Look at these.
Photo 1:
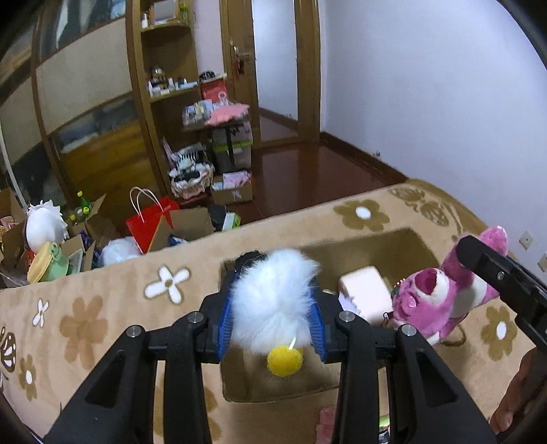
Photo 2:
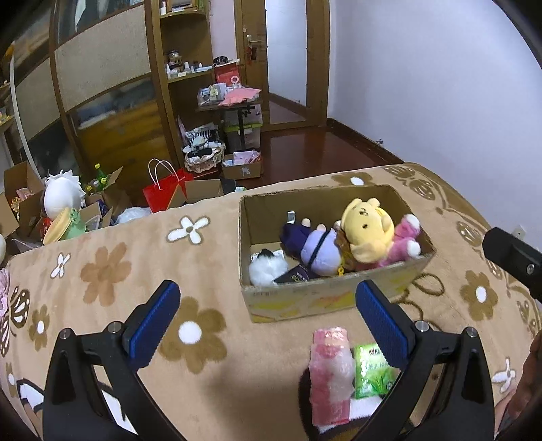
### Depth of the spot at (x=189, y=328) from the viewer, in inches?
about 10.2in

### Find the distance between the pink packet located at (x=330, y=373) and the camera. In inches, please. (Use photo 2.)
about 7.6in

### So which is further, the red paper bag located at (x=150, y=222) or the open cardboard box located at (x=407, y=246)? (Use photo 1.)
the red paper bag

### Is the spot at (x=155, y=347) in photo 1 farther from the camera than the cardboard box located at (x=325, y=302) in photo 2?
no

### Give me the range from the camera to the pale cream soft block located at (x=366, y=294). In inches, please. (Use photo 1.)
about 8.9in

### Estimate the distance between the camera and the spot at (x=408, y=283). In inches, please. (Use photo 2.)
about 9.8in

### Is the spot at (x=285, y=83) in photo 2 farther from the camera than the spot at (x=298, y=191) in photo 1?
yes

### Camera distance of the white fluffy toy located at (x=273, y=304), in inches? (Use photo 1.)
about 3.4in

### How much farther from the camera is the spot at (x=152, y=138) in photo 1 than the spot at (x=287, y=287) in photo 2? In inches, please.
30.1in

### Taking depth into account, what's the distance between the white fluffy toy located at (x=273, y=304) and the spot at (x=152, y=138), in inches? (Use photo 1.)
about 47.0in

